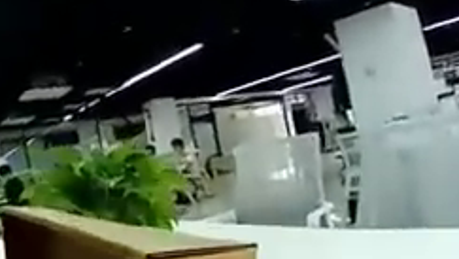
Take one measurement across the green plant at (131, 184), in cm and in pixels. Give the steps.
Actual size ≈ 26.5 cm
Edges: (48, 169), (176, 193)
Size in pixels = √((176 - 48)² + (193 - 169)²) = 130 px
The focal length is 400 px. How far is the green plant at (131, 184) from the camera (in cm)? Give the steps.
Depth = focal length · actual size / size in pixels = 400 · 26.5 / 130 = 81.5 cm
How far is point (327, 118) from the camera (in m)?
4.89
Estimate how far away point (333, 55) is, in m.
4.95
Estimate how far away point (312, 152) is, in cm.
176.3
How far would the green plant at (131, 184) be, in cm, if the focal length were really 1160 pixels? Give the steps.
Depth = focal length · actual size / size in pixels = 1160 · 26.5 / 130 = 236.5 cm
